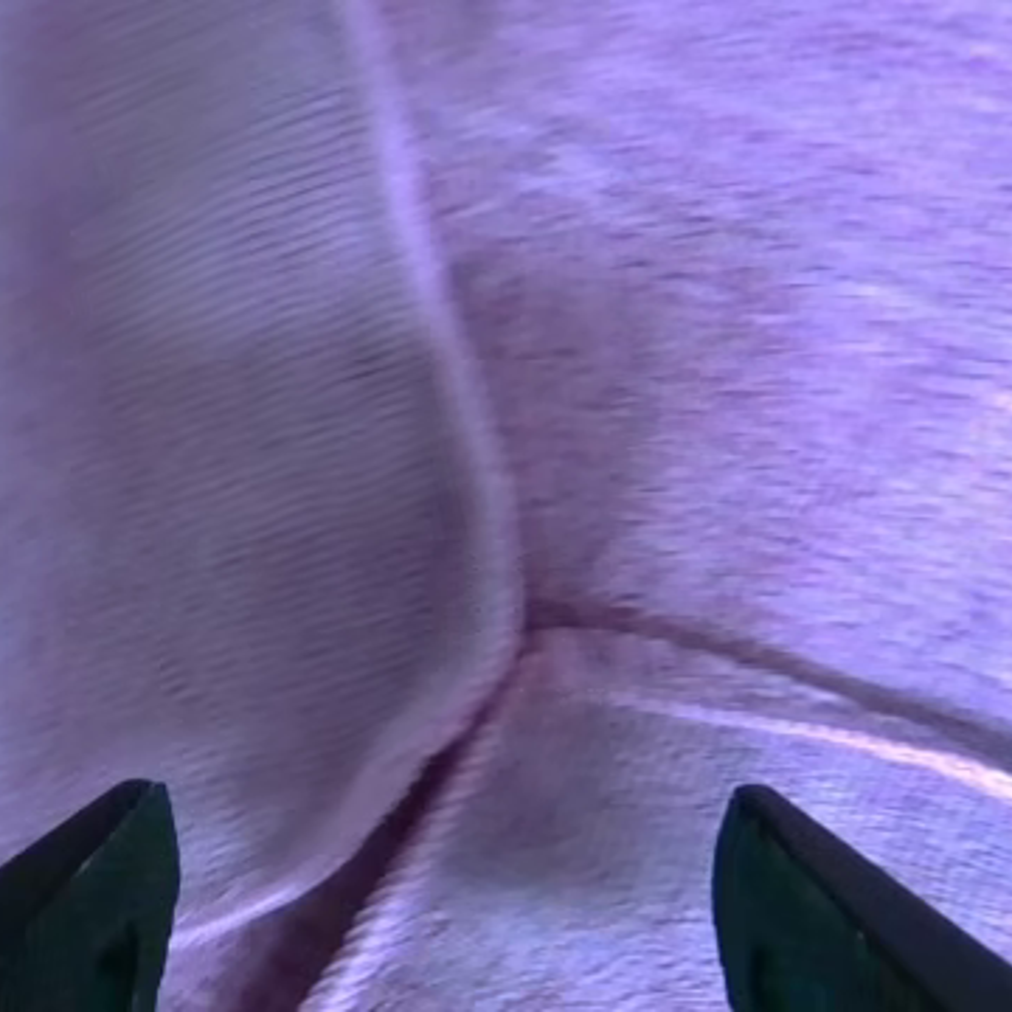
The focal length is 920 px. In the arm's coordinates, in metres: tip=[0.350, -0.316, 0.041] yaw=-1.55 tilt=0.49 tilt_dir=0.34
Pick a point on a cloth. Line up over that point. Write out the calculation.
Cloth: at (633, 406)
Going straight down, the gripper lands at: (474, 743)
Offset right in the image ≈ 0.023 m
Offset up in the image ≈ 0.050 m
Image right, in the arm's axes = (cos(yaw), sin(yaw)) = (cos(-1.55), sin(-1.55)) = (0.021, -1.000)
Image up, in the arm's axes = (-sin(yaw), cos(yaw)) = (1.000, 0.021)
Move = offset right × image right + offset up × image up = 0.023 × (0.021, -1.000) + 0.050 × (1.000, 0.021) = (0.050, -0.022) m
New position = tip + move = (0.350, -0.316) + (0.050, -0.022) = (0.400, -0.338) m
Length of the move = √(0.050² + (-0.022)²) = 0.055 m
Lined up to begin with (within 0.02 m)? 0.055 ≥ 0.02, so no
